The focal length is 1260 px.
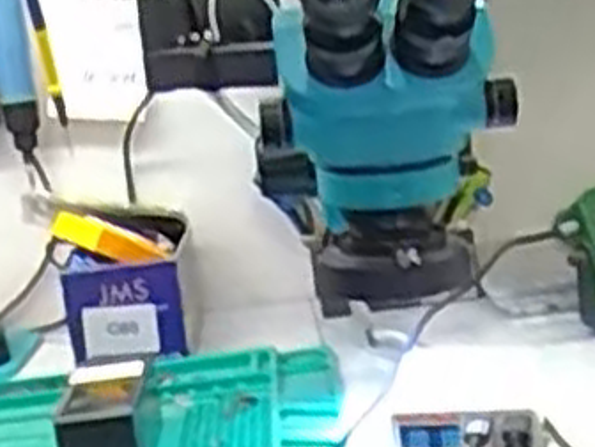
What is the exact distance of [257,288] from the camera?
1.181 meters

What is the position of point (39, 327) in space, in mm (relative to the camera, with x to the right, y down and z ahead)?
(-228, 92, 1100)

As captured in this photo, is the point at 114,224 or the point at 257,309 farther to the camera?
the point at 257,309

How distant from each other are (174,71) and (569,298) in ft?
1.202

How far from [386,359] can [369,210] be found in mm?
266

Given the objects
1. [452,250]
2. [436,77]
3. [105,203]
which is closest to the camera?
[436,77]

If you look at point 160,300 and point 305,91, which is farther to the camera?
point 160,300

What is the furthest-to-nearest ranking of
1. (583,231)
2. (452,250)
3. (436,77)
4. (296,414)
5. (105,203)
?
1. (105,203)
2. (583,231)
3. (296,414)
4. (452,250)
5. (436,77)

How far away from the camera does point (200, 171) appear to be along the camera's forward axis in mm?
1157

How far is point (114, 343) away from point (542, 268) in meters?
0.346

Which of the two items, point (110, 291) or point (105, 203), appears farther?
point (105, 203)

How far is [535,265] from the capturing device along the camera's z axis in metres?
1.019

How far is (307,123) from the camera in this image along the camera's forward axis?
70.3 centimetres

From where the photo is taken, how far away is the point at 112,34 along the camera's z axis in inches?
41.10

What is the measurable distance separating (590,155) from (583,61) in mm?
135

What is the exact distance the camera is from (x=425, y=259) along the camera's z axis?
2.432 ft

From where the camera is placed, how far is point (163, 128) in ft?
3.720

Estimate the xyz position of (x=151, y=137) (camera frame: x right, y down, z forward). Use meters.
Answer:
(-0.130, -0.077, 1.117)

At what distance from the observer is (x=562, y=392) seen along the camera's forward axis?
975mm

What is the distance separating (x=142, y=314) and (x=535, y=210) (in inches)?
17.20

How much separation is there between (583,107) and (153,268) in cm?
40.8

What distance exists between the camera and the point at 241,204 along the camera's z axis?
1.160 metres

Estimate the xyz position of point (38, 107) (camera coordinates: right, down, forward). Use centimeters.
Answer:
(-21.8, -9.7, 104.8)
